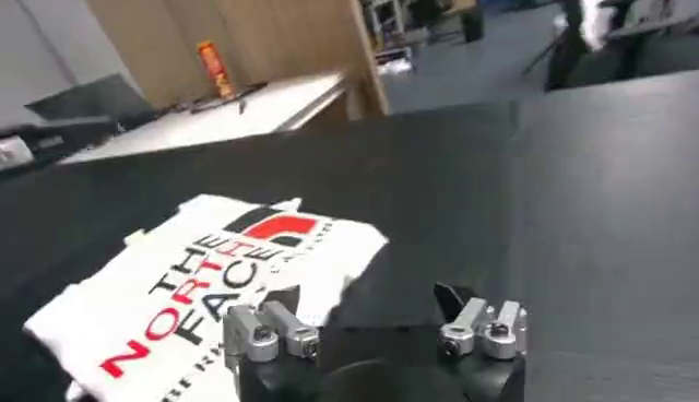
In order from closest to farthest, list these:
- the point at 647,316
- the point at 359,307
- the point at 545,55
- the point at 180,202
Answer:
the point at 647,316 → the point at 359,307 → the point at 180,202 → the point at 545,55

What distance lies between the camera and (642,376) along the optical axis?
0.550 feet

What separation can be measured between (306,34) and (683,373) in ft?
5.08

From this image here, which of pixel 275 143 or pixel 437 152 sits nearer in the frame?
pixel 437 152

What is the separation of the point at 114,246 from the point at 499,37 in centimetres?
511.5

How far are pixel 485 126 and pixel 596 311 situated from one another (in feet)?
1.01

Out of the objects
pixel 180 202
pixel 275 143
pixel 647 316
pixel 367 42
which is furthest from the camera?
pixel 367 42

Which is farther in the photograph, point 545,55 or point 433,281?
point 545,55

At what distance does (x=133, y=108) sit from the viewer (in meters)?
1.50

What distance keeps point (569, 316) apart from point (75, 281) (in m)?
0.52

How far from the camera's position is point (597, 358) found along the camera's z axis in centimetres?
18.0

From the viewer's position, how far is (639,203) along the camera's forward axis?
263mm

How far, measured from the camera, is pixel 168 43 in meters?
1.88

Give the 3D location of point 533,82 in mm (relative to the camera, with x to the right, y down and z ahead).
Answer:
(1511, -1023, 2942)

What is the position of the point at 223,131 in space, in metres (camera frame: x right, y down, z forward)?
(-0.344, -0.197, 0.948)

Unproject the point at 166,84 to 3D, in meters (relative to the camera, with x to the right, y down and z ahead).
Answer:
(-1.087, -0.707, 2.069)

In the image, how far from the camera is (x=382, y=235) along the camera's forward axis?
1.078 feet

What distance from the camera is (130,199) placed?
0.65 meters

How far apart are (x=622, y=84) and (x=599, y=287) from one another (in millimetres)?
355

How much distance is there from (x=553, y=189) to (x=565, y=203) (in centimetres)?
2.4

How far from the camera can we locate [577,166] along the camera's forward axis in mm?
325

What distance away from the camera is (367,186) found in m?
0.42

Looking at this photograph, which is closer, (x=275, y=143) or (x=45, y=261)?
(x=45, y=261)
